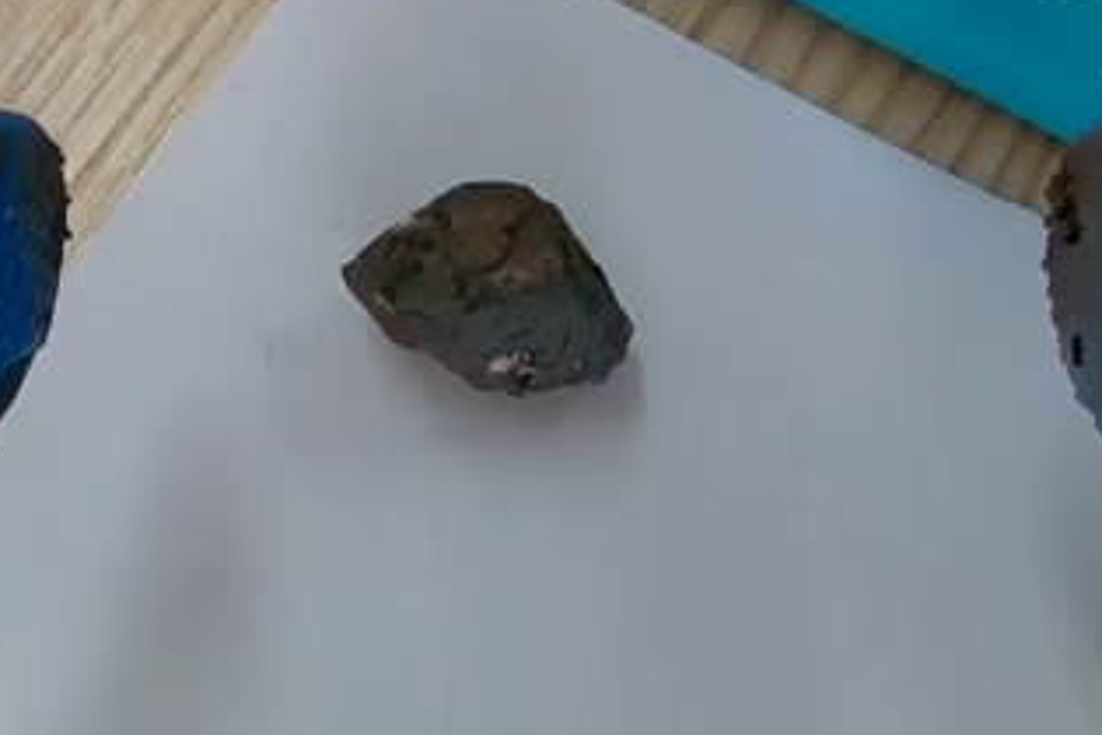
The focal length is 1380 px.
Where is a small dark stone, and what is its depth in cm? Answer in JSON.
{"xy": [481, 285], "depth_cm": 13.1}
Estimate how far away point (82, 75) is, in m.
0.164
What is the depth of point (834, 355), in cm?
14.9
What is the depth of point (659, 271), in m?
0.153
